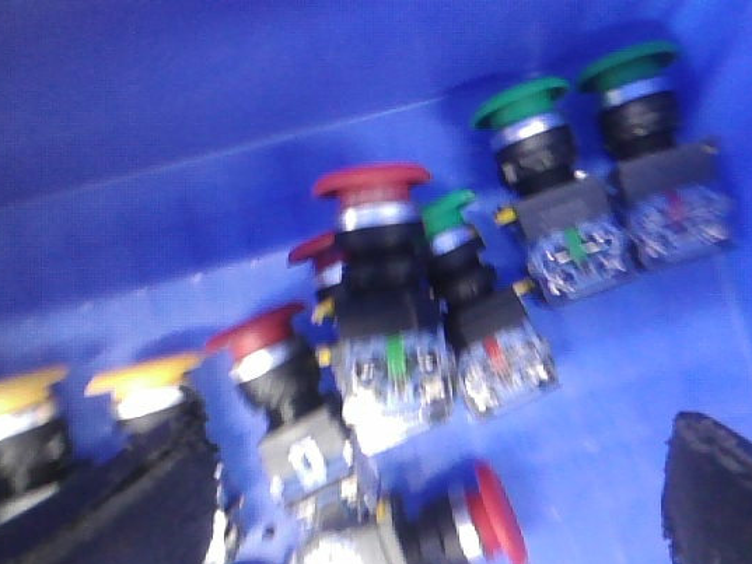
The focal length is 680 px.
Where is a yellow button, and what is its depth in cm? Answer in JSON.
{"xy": [17, 392], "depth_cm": 22.5}
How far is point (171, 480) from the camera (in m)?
0.090
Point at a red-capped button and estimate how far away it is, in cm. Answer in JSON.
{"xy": [376, 182], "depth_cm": 20.5}
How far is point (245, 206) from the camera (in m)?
0.265
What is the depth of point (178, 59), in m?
0.191
